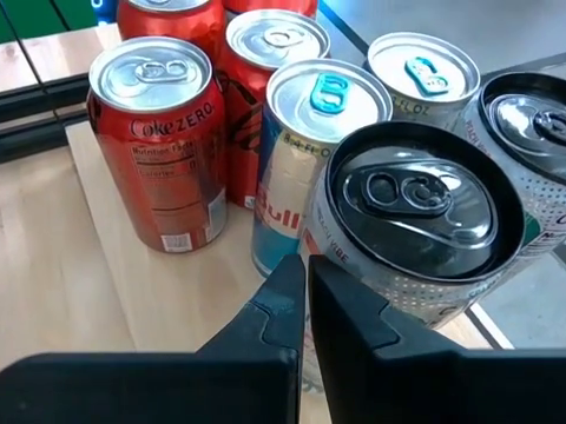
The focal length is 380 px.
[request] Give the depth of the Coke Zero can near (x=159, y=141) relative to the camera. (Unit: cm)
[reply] approx. 16.8 cm
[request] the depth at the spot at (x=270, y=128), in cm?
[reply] approx. 15.2 cm
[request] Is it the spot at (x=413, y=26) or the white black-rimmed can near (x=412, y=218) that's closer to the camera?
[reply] the white black-rimmed can near (x=412, y=218)
